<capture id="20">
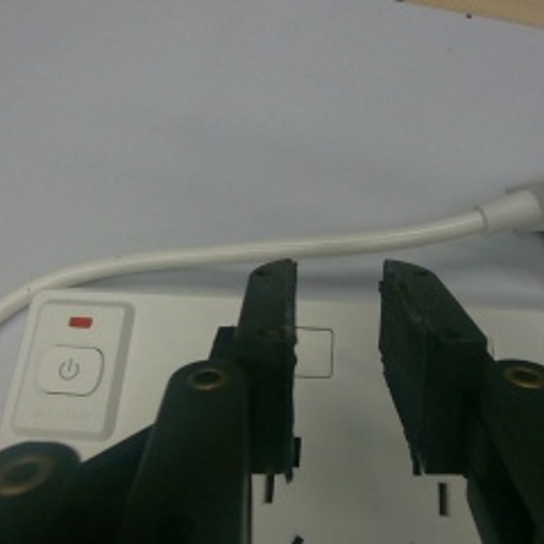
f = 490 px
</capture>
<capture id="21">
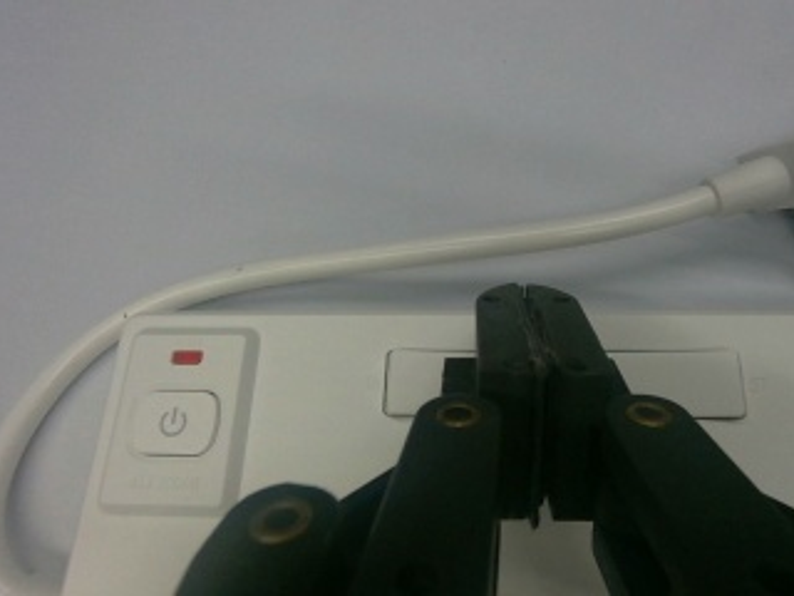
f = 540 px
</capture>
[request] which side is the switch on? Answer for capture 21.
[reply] Left
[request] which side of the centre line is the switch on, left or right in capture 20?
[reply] Left
